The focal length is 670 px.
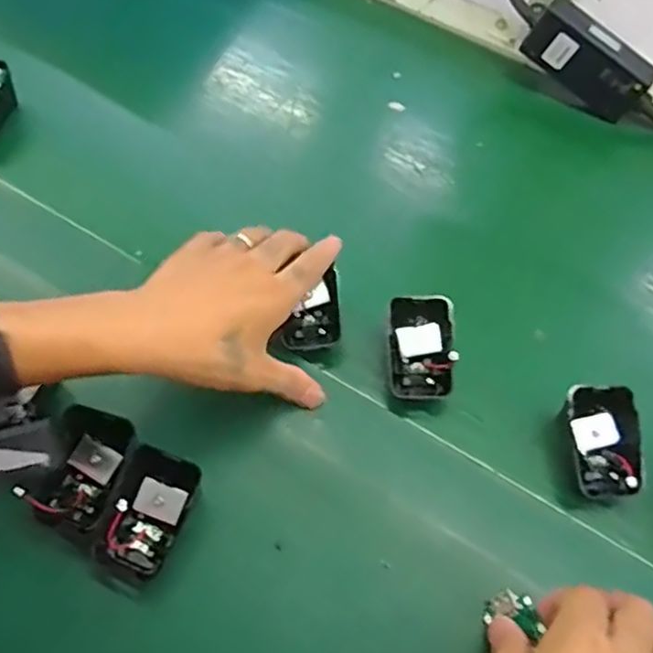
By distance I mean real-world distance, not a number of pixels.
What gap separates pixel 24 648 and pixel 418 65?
62.1 centimetres

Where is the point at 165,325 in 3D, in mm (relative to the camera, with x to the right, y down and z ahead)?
(-85, -1, 355)

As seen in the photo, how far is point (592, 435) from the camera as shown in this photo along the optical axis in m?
0.42

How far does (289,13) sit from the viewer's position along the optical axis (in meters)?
0.74

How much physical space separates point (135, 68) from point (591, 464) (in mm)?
665

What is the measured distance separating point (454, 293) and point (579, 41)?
26.5 centimetres

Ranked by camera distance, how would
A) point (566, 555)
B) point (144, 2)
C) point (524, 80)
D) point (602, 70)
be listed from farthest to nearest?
point (144, 2) → point (524, 80) → point (602, 70) → point (566, 555)

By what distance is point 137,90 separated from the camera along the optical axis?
79.1cm

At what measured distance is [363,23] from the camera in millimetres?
709

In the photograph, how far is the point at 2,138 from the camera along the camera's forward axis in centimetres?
56.6

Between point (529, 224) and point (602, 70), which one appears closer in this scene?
point (602, 70)

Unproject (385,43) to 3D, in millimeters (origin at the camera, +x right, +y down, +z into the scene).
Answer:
(63, -299, 709)

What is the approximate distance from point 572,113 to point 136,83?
48.9 cm

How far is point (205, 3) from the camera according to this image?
30.30 inches

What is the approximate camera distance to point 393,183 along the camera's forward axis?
0.72 meters

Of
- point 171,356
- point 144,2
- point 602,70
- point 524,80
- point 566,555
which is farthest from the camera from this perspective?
point 144,2

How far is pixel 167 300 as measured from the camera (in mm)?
368

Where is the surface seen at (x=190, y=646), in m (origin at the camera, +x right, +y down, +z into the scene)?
(-0.081, 0.191, 0.398)

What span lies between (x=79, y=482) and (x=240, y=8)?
1.899 feet

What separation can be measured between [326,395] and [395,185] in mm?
354

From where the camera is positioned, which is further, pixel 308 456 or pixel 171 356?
pixel 308 456

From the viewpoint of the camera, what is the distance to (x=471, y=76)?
686 mm
